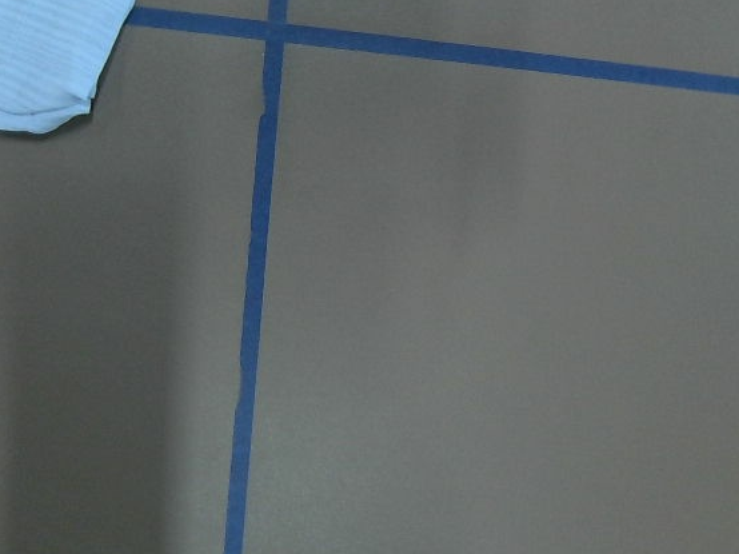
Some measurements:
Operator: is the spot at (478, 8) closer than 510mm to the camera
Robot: Yes.
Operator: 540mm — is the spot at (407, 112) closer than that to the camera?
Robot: Yes.
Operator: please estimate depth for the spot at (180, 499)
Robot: 337mm.
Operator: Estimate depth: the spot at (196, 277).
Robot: 330mm.
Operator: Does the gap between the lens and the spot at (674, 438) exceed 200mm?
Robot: Yes.
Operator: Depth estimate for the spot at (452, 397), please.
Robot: 351mm.
